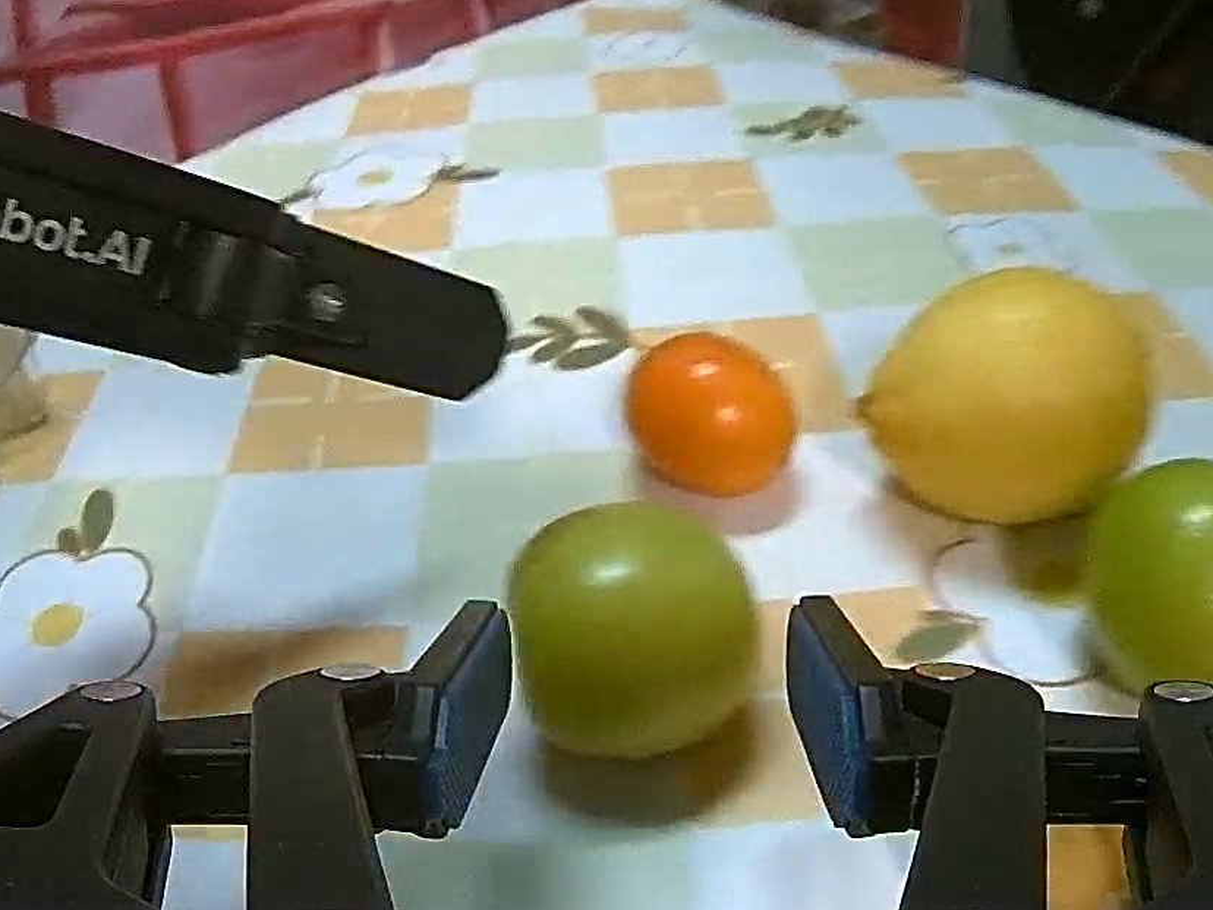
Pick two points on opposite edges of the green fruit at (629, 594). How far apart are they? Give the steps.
Real span ≈ 4.5 cm
Opposite edges: (613, 504), (660, 757)
Span in the image = √((660 − 613)² + (757 − 504)²) = 257 px
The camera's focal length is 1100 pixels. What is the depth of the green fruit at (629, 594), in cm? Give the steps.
Depth = focal length × real span / span in the image = 1100 × 4.5 / 257 = 19.3 cm
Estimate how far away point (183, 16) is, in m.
0.830
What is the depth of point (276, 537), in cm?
25.2
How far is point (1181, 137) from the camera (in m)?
1.141
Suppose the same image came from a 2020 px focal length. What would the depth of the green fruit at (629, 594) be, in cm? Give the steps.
Depth = focal length × real span / span in the image = 2020 × 4.5 / 257 = 35.4 cm
